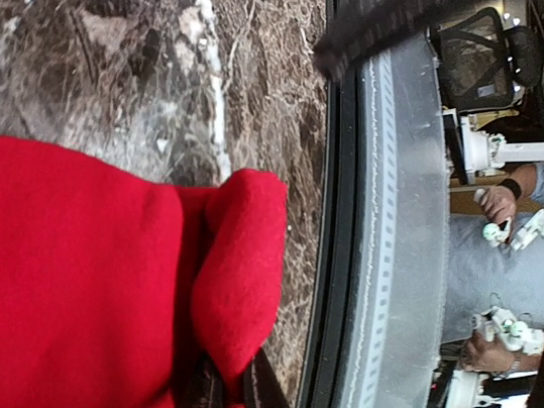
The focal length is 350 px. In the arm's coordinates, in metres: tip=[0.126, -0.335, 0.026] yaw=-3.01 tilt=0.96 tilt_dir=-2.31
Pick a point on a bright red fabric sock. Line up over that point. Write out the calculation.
Bright red fabric sock: pixel (75, 282)
Spot straight below the gripper: (195, 347)
Gap right in the picture ≈ -0.042 m
Gap up in the picture ≈ 0.027 m
Picture right, in the arm's axes = (cos(yaw), sin(yaw)) = (cos(-3.01), sin(-3.01)) = (-0.991, -0.131)
Picture up, in the arm's axes = (-sin(yaw), cos(yaw)) = (0.131, -0.991)
Move = gap right × picture right + gap up × picture up = -0.042 × (-0.991, -0.131) + 0.027 × (0.131, -0.991) = (0.045, -0.021) m
Target = tip + move = (0.126, -0.335) + (0.045, -0.021) = (0.171, -0.356) m
Distance to move = √(0.045² + (-0.021)²) = 0.050 m
Lined up already (within 0.02 m)? 0.050 ≥ 0.02, so no
